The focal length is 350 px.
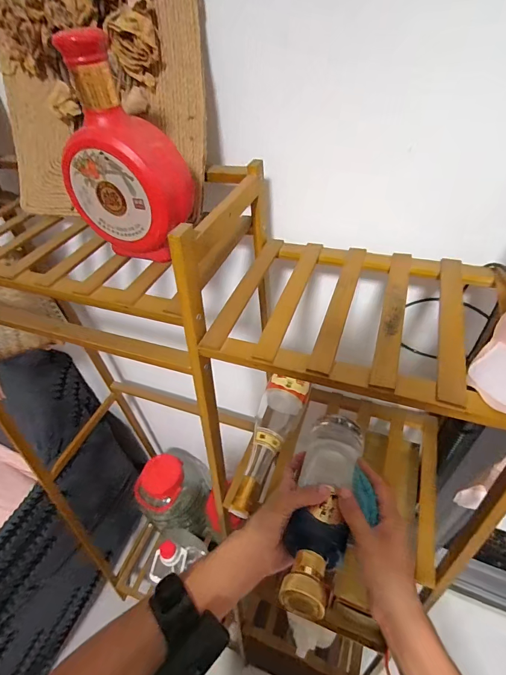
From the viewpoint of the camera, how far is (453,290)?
35.8 cm

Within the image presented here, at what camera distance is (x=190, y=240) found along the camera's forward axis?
292 millimetres

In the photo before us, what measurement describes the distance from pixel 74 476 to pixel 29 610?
349 millimetres

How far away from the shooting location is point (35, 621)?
38.86 inches

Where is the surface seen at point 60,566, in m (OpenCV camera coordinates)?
(-0.581, 0.691, 1.054)

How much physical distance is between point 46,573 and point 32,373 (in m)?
0.579

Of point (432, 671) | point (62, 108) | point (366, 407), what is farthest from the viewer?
point (366, 407)

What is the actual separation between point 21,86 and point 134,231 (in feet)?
0.982

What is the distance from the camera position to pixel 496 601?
116.9 cm

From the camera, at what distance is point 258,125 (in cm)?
45.3

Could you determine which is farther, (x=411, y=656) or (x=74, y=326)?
(x=74, y=326)

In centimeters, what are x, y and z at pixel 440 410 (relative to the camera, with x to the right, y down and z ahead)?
(15.1, 5.9, 28.0)

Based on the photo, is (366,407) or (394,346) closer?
(394,346)

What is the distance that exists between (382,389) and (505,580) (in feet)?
4.591

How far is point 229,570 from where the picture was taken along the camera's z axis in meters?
0.379

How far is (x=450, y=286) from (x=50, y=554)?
122.3 centimetres

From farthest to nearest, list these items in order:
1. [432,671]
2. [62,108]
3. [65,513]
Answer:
1. [65,513]
2. [62,108]
3. [432,671]

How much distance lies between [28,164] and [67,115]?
0.119m

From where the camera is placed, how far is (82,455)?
109.0 cm

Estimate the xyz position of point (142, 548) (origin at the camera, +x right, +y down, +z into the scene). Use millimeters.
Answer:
(-419, 800, 1324)

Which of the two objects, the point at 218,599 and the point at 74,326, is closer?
the point at 218,599

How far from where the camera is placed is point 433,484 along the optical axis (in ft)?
1.675

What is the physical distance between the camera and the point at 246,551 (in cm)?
39.0
